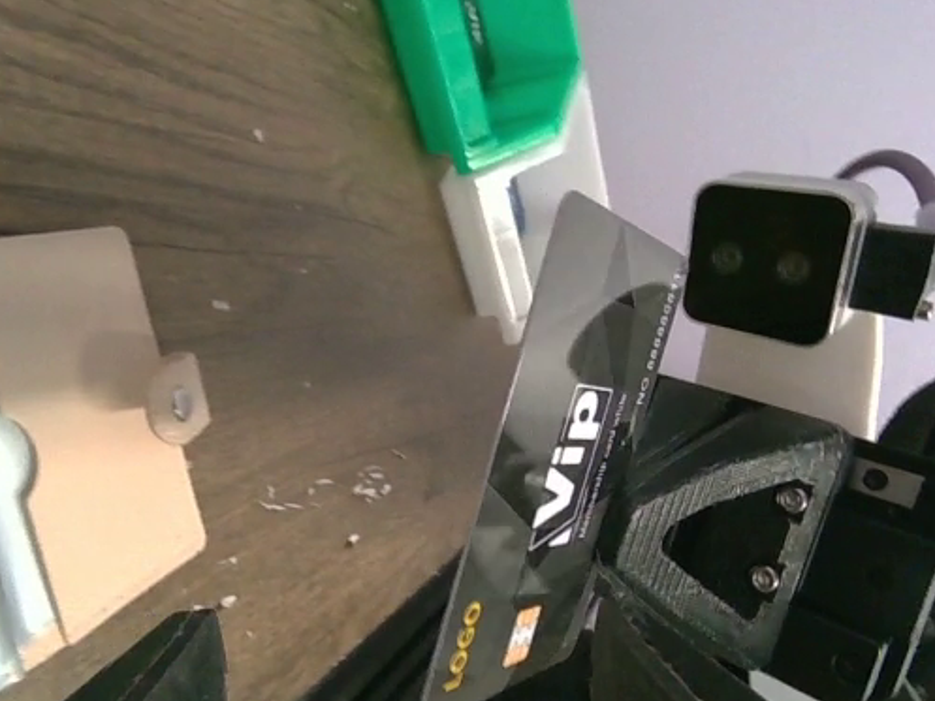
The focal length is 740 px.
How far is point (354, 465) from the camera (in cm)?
34.8
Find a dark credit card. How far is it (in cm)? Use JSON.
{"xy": [608, 290], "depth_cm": 12.1}
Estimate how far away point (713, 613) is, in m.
0.172
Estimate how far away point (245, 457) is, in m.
0.272
